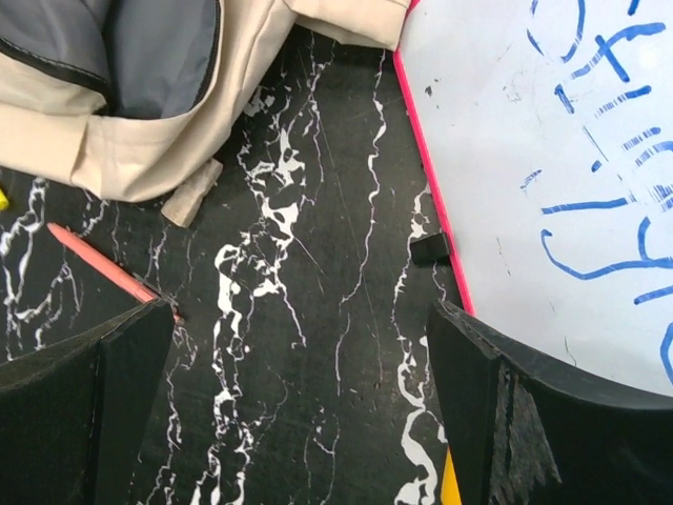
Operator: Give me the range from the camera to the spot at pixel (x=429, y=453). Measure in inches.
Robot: Roughly 11.1 in from the viewpoint.
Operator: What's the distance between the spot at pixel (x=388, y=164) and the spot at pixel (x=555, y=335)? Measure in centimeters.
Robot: Close to 14.4 cm.
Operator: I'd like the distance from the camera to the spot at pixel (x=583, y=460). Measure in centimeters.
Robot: 6.4 cm, roughly.
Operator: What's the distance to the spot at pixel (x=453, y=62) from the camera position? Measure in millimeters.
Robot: Roughly 238 mm from the viewpoint.
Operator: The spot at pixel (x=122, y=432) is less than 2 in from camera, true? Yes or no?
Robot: no
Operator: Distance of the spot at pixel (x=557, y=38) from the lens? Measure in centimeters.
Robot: Roughly 18.9 cm.
